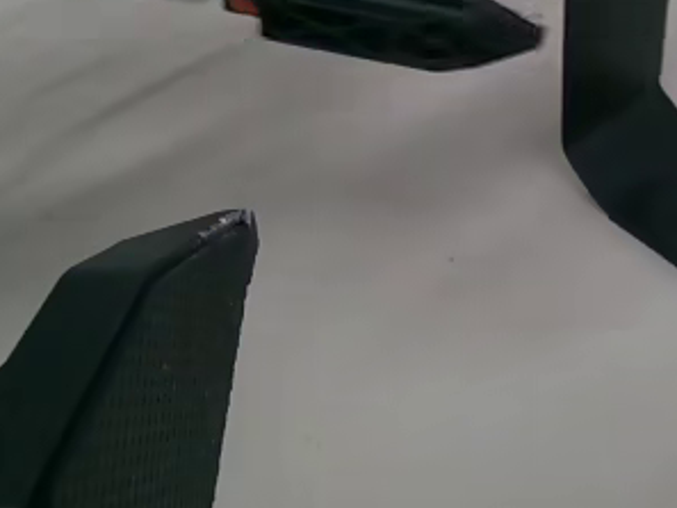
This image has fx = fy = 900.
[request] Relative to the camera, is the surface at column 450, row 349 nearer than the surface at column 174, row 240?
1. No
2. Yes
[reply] 1
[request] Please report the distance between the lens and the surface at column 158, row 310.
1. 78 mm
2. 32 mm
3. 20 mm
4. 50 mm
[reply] 1
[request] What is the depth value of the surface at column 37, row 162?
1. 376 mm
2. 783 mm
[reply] 1
